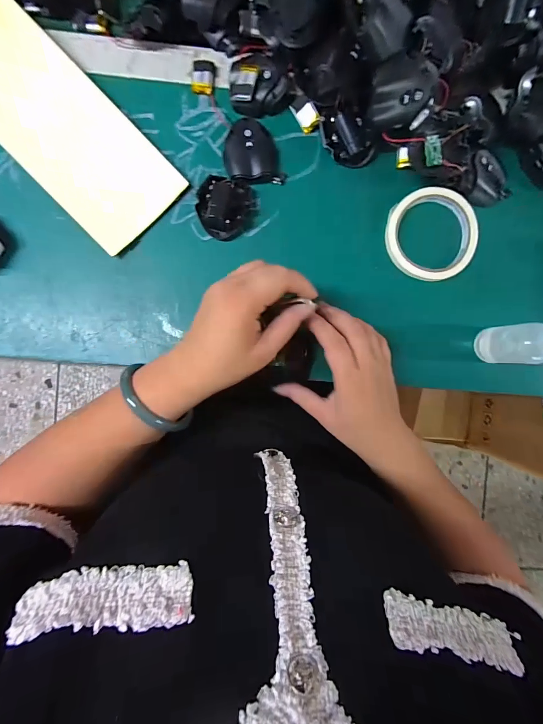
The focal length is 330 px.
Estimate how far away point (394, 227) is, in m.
0.34
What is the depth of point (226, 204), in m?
0.32
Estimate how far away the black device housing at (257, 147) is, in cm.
33.3
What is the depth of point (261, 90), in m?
0.31
